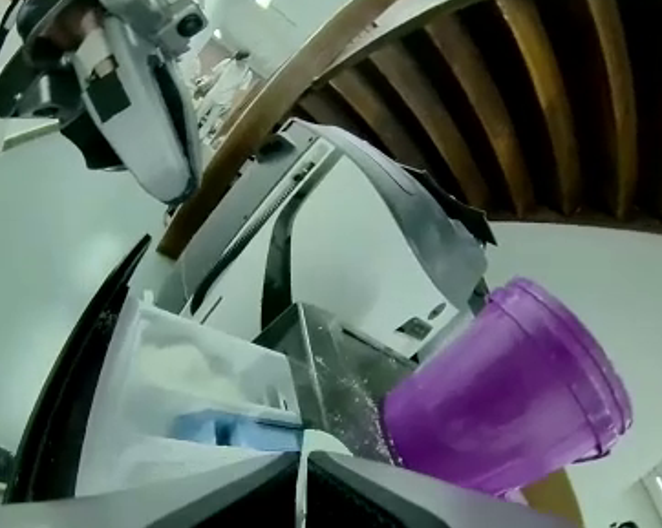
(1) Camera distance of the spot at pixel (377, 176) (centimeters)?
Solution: 52.6 cm
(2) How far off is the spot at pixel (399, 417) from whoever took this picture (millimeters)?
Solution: 206 mm
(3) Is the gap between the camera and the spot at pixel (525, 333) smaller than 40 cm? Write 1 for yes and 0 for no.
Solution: 1
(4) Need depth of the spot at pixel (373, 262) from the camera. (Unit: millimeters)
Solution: 495 mm
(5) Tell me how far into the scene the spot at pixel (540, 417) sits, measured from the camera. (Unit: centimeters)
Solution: 14.1 cm
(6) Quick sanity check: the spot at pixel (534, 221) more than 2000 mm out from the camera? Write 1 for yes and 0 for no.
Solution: 0
